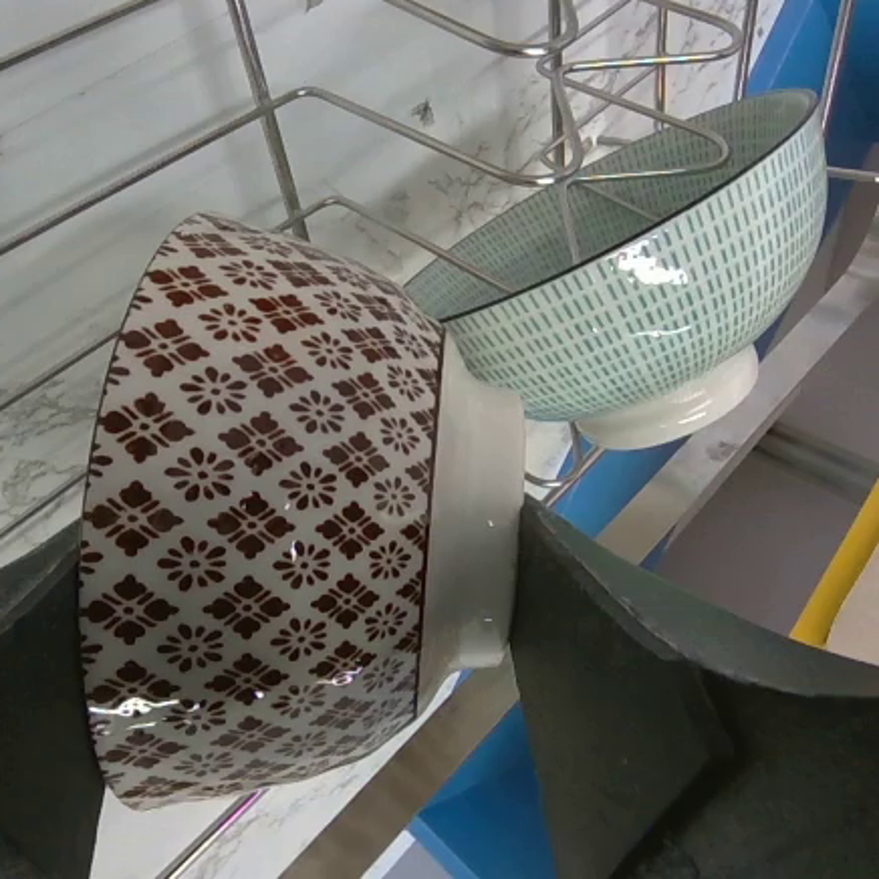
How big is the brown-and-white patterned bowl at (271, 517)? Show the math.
Actual size: about 8.5 cm
Opposite edges: (275, 782), (327, 255)
Size in the image = sqrt((327 - 275)^2 + (782 - 255)^2) = 530 px
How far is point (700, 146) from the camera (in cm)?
21.6
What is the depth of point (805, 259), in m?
0.17
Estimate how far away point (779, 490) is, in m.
0.72
